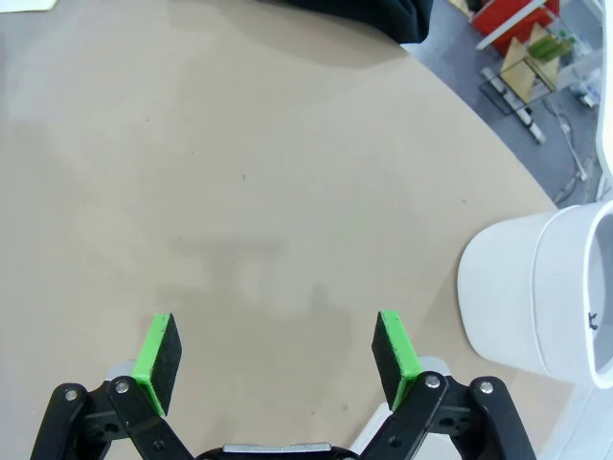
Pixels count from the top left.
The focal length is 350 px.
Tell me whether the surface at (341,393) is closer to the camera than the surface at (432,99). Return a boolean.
True
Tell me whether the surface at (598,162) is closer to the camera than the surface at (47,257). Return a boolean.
False
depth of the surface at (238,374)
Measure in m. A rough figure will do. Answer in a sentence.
As far as I can tell, the surface at (238,374) is 0.24 m from the camera.
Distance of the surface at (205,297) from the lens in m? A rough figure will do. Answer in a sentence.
Seen from the camera, the surface at (205,297) lies at a depth of 0.24 m.
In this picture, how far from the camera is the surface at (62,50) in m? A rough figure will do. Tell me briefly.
The depth of the surface at (62,50) is 0.22 m.
